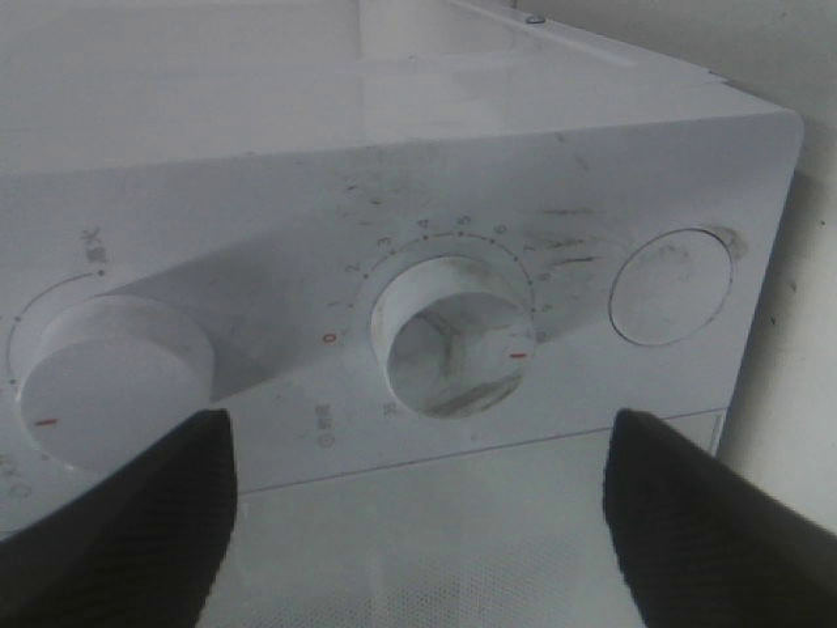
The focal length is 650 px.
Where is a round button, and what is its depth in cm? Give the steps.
Pixel: (672, 284)
Endpoints: (612, 323), (727, 253)
Size in pixels = sqrt((727 - 612)^2 + (323 - 253)^2) = 135 px
Actual size ≈ 3.5 cm
Distance from the camera = focal length * actual size / size in pixels = 650 * 3.5 / 135 = 16.9 cm
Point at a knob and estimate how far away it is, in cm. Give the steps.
Pixel: (451, 323)
Endpoints: (423, 262), (483, 408)
Size in pixels = sqrt((483 - 423)^2 + (408 - 262)^2) = 158 px
Actual size ≈ 3.8 cm
Distance from the camera = focal length * actual size / size in pixels = 650 * 3.8 / 158 = 15.6 cm
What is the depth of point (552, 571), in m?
0.23
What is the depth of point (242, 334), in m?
0.15
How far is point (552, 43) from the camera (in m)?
0.24
